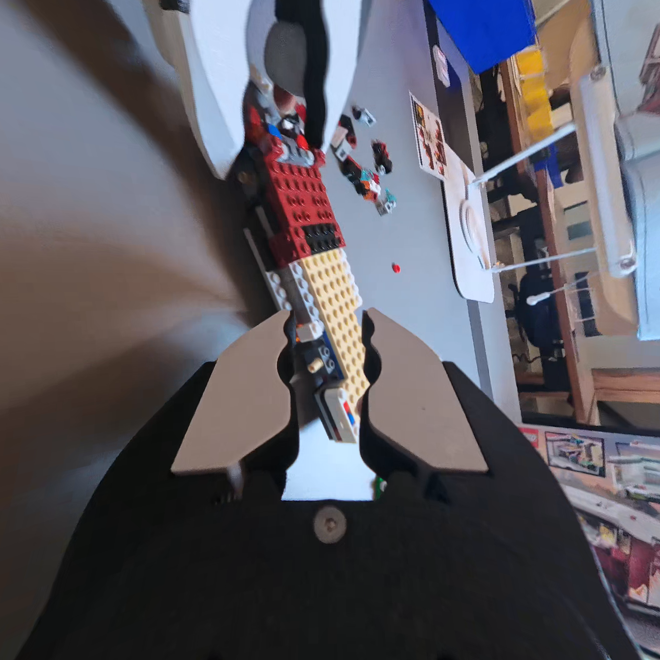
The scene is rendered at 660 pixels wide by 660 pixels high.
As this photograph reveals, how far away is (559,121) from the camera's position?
1661 mm

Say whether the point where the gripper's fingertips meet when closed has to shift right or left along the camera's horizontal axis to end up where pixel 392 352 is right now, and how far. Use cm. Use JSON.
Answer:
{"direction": "right", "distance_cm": 2.2}

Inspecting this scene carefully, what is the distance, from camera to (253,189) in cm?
13.8

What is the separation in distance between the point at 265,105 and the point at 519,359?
5.476 feet

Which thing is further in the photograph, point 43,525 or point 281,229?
point 281,229

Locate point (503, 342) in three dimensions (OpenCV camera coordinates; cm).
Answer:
(31.4, 2.3, 50.2)

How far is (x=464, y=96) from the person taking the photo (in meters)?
0.516

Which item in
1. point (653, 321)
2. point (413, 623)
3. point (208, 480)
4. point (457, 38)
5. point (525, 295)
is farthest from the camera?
point (525, 295)

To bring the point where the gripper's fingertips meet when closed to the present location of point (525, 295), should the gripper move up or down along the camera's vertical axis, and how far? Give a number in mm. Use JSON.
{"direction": "up", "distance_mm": 214}

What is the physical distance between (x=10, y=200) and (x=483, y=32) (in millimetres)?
728

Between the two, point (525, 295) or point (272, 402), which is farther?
point (525, 295)

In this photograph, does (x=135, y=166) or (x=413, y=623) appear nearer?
(x=413, y=623)

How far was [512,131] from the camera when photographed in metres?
1.386

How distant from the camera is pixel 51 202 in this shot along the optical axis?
4.03 inches

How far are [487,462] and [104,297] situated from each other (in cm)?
14.1

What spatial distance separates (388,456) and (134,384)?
0.105 m

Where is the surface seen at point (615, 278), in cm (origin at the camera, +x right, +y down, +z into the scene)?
(31.3, -5.6, 30.4)

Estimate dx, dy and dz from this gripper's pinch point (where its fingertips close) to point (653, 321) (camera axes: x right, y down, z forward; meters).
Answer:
(0.342, 0.000, 0.148)

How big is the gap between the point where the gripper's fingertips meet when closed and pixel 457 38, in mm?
664

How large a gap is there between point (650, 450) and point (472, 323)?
0.868ft

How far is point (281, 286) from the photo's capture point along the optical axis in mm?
147

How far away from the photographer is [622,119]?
0.274 metres

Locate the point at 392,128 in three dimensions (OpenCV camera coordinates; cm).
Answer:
(6.7, -21.6, 29.8)

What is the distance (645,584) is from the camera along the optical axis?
30.4cm

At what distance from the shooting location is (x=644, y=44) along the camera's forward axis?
0.261 m

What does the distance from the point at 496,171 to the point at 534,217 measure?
4.298ft

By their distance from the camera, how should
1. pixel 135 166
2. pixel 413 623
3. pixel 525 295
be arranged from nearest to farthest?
pixel 413 623 < pixel 135 166 < pixel 525 295
